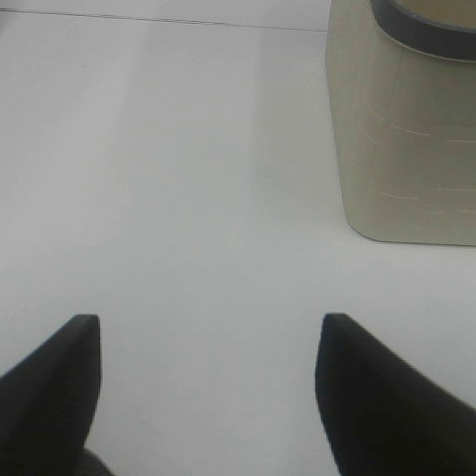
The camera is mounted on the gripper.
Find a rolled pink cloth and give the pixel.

This photo doesn't show any rolled pink cloth.

Is the beige bin at (426, 129) leftward or rightward of the gripper?

I'm going with right.

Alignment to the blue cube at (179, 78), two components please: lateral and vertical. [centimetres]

I can't see the blue cube here.

